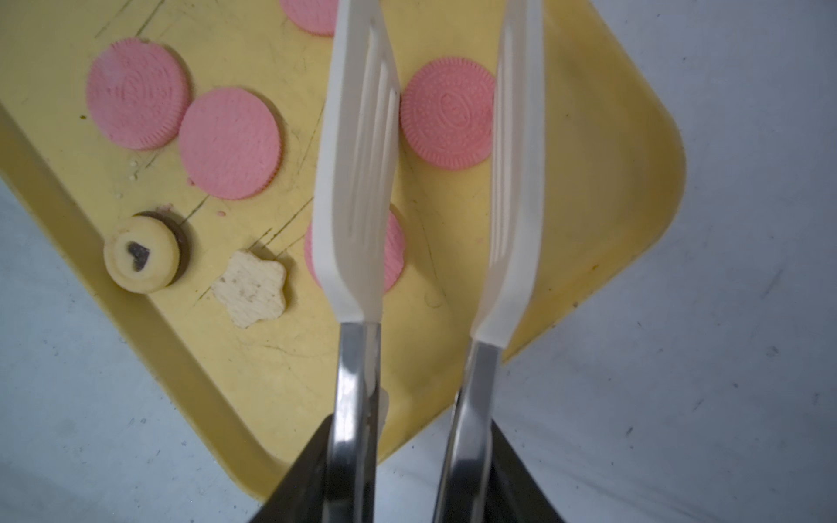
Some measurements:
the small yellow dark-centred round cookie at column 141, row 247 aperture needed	0.031 meters
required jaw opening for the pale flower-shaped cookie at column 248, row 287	0.029 meters
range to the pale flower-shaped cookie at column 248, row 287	0.123 meters
